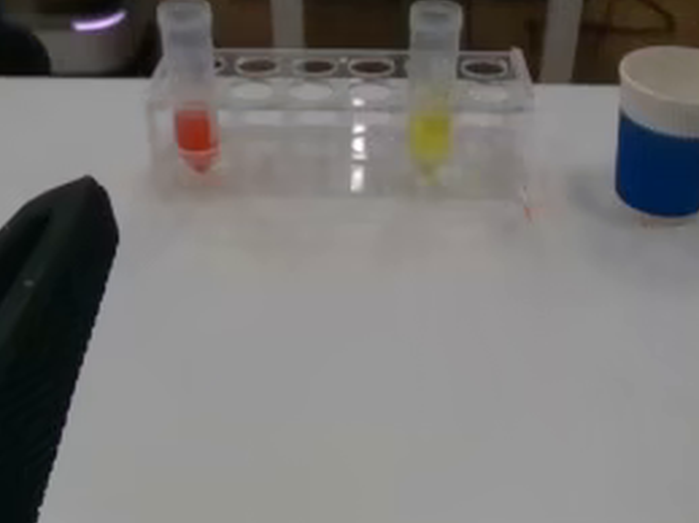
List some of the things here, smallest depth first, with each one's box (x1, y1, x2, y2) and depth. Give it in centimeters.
1. test tube: [408, 0, 464, 175], 49.7 cm
2. clear test tube rack: [146, 49, 534, 205], 56.8 cm

